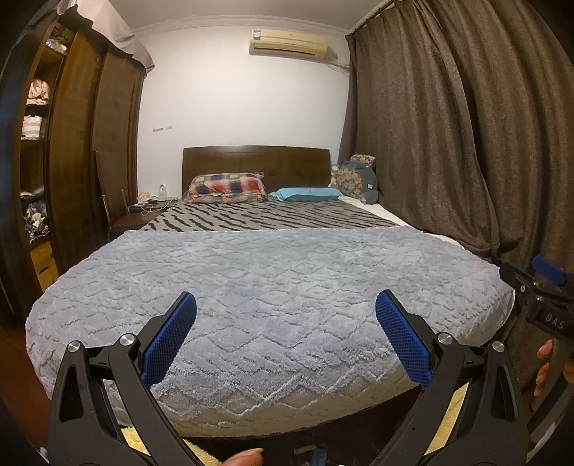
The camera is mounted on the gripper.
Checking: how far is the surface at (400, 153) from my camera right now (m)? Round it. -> 1.36
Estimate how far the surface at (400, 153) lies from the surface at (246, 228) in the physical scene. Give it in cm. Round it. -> 117
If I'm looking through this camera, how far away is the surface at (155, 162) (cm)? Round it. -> 189
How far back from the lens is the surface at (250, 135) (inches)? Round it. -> 80
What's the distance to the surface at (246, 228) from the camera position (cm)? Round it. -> 106
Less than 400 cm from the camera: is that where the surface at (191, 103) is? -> Yes
